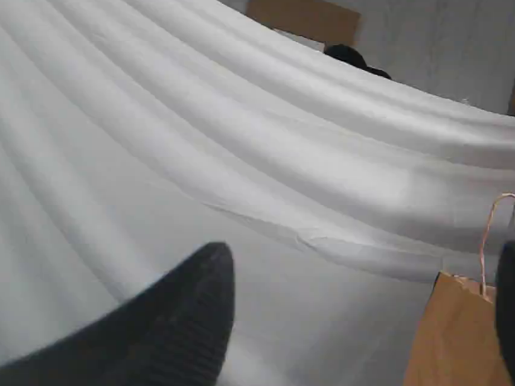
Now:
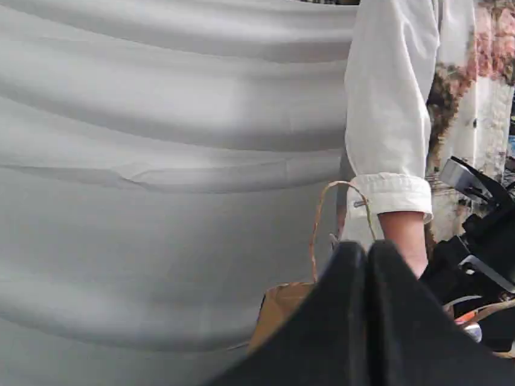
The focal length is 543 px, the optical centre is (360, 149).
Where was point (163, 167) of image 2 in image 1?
[335, 236]
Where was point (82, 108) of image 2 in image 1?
[284, 170]
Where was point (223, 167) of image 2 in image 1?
[386, 249]
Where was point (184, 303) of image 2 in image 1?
[325, 379]
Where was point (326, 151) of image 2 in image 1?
[482, 255]
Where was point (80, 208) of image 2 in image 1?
[261, 258]
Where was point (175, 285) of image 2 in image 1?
[321, 357]
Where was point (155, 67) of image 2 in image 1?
[347, 147]
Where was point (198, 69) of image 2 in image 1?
[381, 155]
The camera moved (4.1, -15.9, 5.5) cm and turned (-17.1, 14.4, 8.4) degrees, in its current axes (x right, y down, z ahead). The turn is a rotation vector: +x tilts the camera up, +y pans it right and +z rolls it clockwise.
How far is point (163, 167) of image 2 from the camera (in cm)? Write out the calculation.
Same point in image 1: (335, 236)
Lens distortion: small
With the camera's turn undone = (335, 236) rotated by (17.1, -14.4, -8.4) degrees = (195, 86)
Parallax in y = 86 - 167 = -81 px
Pixels from centre = 86 - 149 = -63 px
Depth = (focal length * move down - pixels from centre * move ahead) / parallax = (543 * (-15.9) - (-63) * 5.5) / (-81) = (-8633.7 - (-346.5)) / (-81) = -8287.2 / (-81) = 102.3 cm
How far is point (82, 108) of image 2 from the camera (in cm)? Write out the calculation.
Same point in image 1: (284, 170)
Lens distortion: small
With the camera's turn undone = (284, 170) rotated by (17.1, -14.4, -8.4) degrees = (123, 23)
Parallax in y = 23 - 108 = -85 px
Pixels from centre = 23 - 149 = -126 px
Depth = (focal length * move down - pixels from centre * move ahead) / parallax = (543 * (-15.9) - (-126) * 5.5) / (-85) = (-8633.7 - (-693)) / (-85) = -7940.7 / (-85) = 93.4 cm
